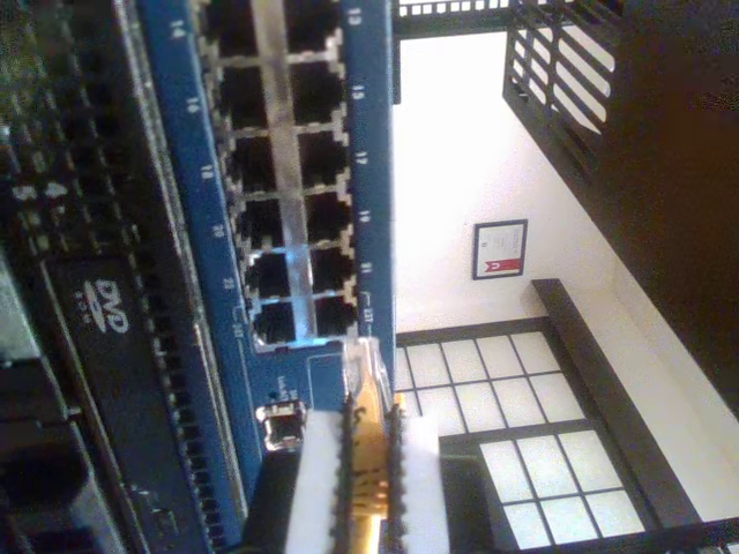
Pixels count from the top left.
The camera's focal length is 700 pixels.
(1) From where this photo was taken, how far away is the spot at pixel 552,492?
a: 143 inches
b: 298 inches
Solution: a
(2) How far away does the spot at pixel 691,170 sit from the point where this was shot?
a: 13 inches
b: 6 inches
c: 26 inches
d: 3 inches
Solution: a
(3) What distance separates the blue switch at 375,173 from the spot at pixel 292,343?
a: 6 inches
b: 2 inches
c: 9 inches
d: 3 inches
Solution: b
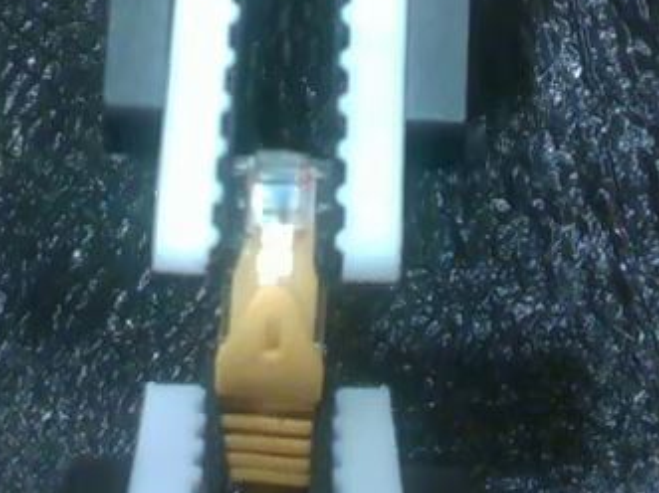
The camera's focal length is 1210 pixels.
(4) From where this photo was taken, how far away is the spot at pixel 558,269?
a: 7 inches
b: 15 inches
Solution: b
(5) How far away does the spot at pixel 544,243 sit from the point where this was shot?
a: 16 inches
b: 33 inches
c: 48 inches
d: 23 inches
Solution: a
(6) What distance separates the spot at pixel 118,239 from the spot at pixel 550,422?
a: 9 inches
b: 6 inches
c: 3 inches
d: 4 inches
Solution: b
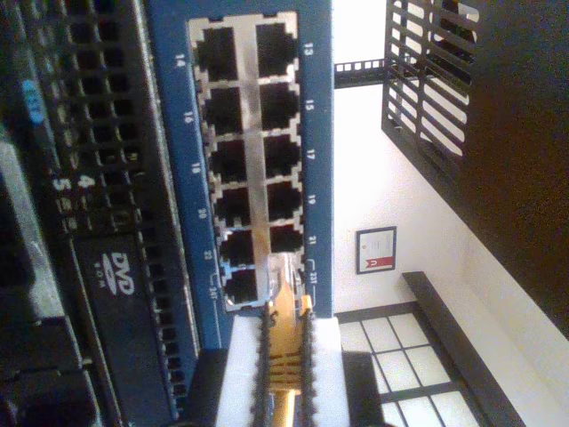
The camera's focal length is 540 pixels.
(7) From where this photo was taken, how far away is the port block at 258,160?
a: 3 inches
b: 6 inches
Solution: b
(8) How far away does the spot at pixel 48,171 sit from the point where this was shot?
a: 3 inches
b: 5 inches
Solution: b
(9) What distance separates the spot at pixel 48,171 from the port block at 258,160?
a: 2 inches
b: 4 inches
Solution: a
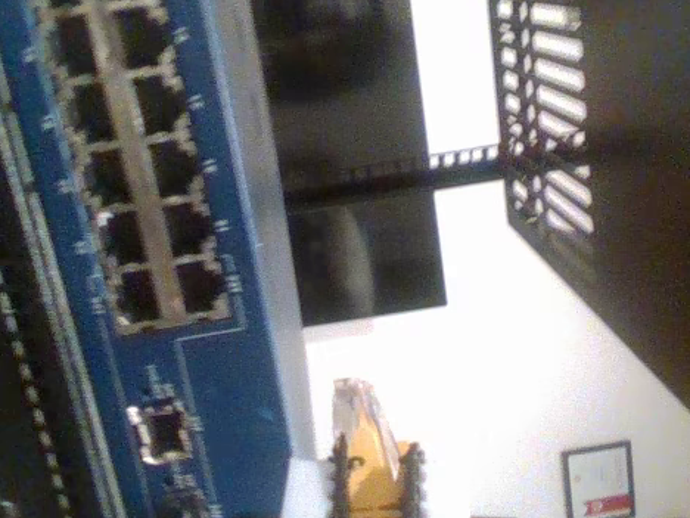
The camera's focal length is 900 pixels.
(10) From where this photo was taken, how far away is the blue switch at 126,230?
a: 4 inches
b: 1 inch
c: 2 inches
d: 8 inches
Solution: d
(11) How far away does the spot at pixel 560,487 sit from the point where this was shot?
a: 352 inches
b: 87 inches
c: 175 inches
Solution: c
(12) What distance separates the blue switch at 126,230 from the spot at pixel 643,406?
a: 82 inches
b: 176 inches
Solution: b
